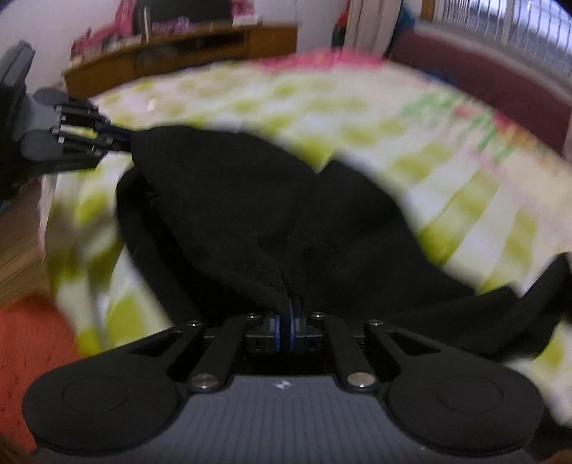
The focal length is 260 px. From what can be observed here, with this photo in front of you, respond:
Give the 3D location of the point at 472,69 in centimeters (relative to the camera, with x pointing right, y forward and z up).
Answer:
(142.3, 129.7, 127.0)

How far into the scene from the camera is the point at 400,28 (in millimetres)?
1592

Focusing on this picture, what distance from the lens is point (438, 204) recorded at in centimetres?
32.8

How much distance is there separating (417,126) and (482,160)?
0.17 meters

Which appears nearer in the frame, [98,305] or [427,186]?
[98,305]

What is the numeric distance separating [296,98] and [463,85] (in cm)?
181.2

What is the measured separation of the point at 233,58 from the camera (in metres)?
1.22

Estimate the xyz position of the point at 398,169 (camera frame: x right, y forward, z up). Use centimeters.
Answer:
(18.4, 38.4, 11.0)

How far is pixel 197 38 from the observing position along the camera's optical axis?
1.11 metres

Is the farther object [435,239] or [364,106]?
[364,106]

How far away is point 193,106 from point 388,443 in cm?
62.5

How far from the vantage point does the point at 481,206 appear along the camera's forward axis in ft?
1.09

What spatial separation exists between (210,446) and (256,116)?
512 millimetres

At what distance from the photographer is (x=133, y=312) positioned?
204 mm

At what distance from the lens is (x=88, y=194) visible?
1.072ft

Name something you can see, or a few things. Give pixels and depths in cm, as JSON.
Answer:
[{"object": "wooden cabinet", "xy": [178, 49], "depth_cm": 107.6}]

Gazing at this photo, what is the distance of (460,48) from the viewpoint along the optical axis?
4.313ft

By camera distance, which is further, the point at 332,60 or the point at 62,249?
the point at 332,60
